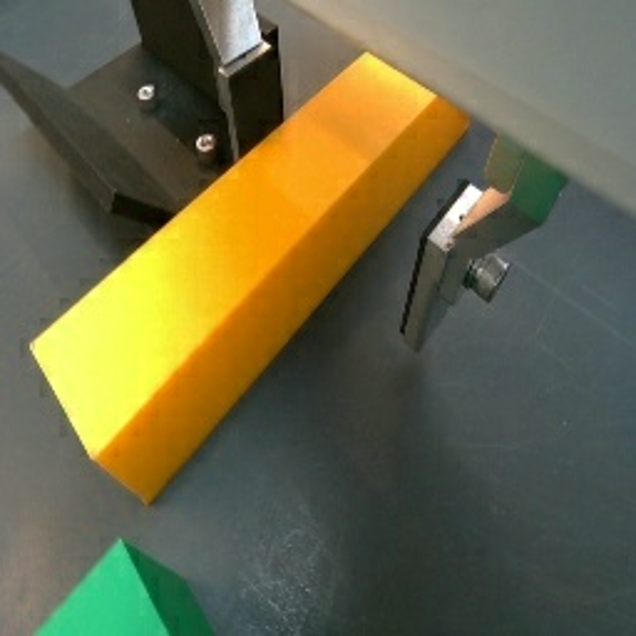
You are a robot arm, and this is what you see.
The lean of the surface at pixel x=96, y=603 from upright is 90 degrees.
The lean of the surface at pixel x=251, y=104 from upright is 8 degrees.
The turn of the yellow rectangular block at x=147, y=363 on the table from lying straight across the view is 47 degrees.
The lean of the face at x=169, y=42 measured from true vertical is 3 degrees.
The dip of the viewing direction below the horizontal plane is 56 degrees.
